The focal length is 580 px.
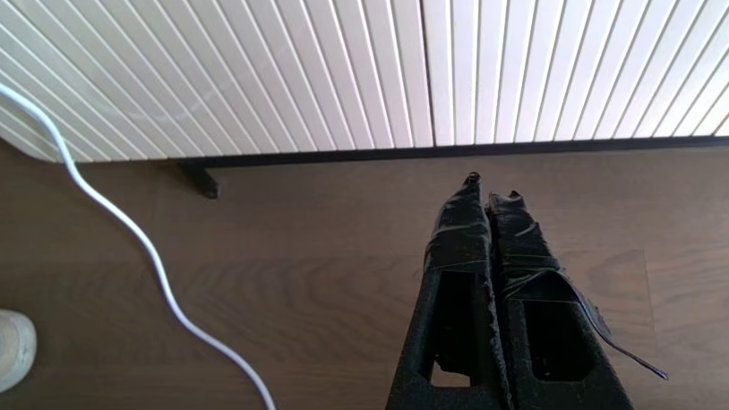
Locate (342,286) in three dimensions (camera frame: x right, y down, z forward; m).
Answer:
(-0.025, 0.101, 0.720)

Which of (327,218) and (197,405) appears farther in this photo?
(327,218)

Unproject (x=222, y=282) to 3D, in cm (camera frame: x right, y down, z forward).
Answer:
(-17.4, 9.8, 74.4)

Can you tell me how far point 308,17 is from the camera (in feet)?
1.505

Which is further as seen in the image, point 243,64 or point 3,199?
point 3,199

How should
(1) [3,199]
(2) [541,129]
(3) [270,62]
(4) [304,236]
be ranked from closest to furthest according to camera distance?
1. (3) [270,62]
2. (2) [541,129]
3. (4) [304,236]
4. (1) [3,199]

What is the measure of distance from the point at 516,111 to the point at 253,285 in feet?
1.254

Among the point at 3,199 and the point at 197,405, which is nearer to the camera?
the point at 197,405

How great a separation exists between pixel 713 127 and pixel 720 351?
25.7cm

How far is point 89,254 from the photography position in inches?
30.87

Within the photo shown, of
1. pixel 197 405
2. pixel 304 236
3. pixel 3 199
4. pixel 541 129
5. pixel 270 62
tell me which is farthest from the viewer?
pixel 3 199

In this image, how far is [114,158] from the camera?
2.231ft

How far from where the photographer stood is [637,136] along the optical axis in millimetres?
608

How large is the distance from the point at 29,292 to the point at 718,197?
881mm

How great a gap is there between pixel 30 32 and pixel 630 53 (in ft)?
1.586

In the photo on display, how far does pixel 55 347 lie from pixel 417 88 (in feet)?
1.797

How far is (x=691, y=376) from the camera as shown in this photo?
0.616m

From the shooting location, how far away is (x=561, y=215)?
71.6 cm

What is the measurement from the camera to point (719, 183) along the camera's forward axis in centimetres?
70.2

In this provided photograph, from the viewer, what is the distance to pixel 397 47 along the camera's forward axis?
1.601 feet

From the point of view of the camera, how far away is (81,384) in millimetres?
720

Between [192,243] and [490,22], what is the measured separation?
1.595ft

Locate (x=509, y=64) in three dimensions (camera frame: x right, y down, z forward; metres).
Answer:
(0.126, -0.122, 0.502)
